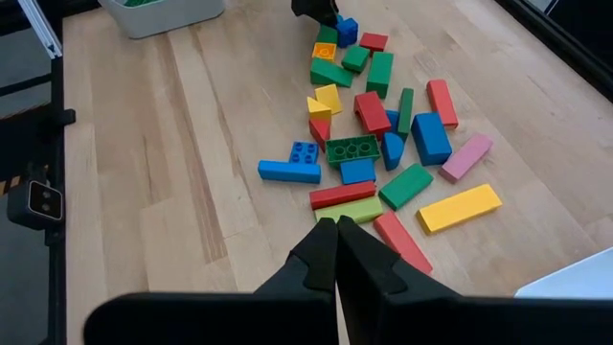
Next: the spot at 248,247 or the spot at 124,33, which is closer to the camera? Answer: The spot at 248,247.
